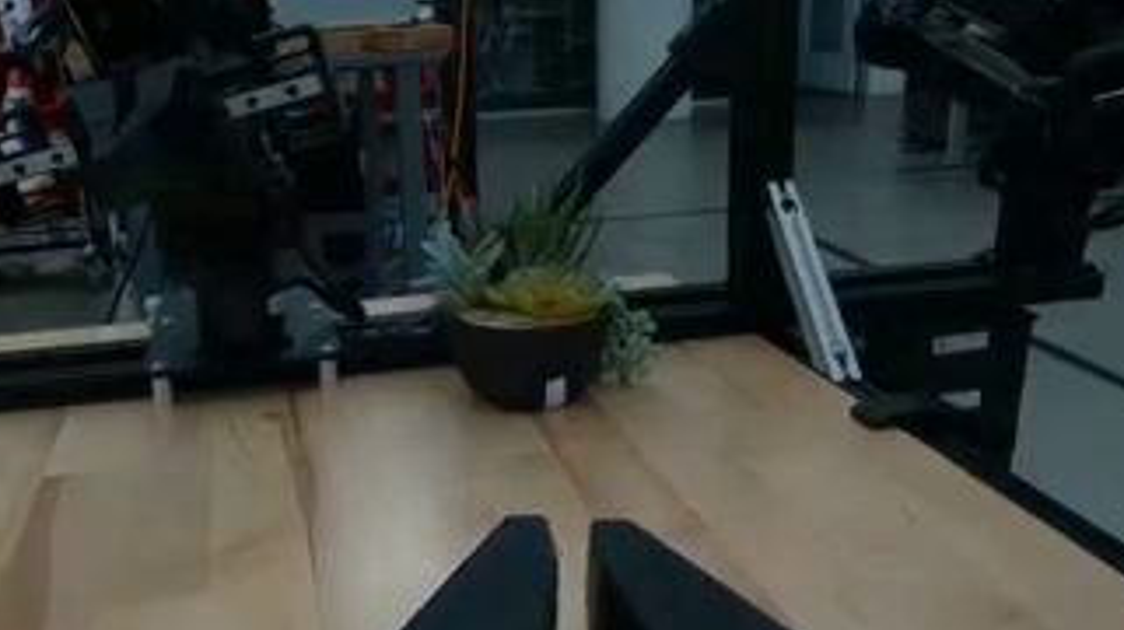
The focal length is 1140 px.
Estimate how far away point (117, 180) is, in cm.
51.4
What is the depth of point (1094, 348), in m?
3.230
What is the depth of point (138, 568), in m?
0.514
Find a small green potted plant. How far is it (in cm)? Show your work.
Position in the image: (551, 334)
Edges: (510, 213), (573, 402)
Size in the image = sqrt((573 - 510)^2 + (402 - 213)^2) = 199 px
Actual size ≈ 12.4 cm
Depth = focal length * actual size / size in the image = 1140 * 12.4 / 199 = 71.0 cm
